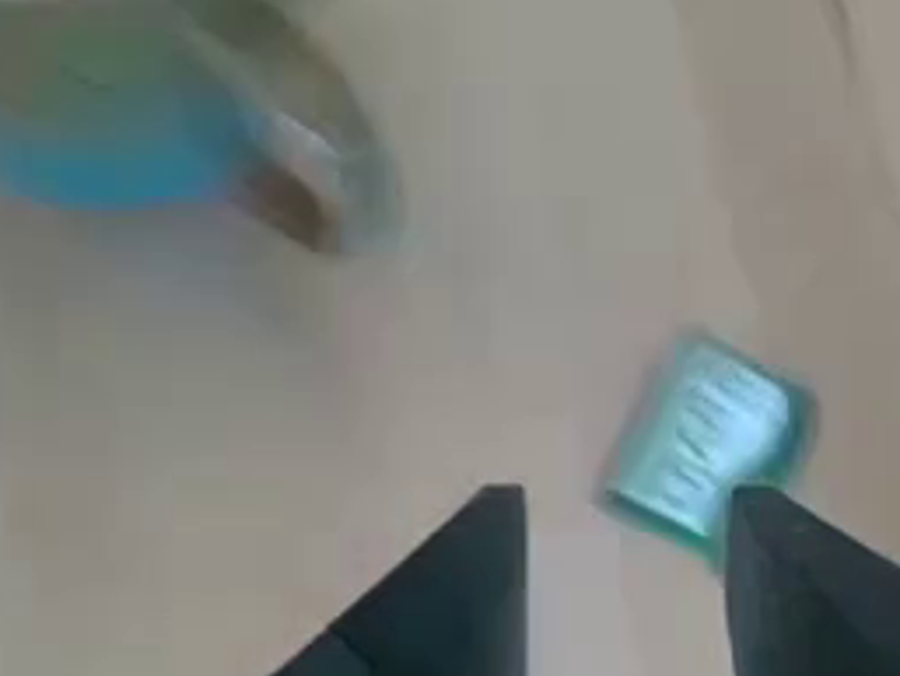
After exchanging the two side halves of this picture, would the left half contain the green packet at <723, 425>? yes
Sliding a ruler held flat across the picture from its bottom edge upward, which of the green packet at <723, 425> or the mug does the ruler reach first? the green packet
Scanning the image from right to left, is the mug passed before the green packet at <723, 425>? no
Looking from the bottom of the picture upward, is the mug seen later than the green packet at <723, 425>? yes
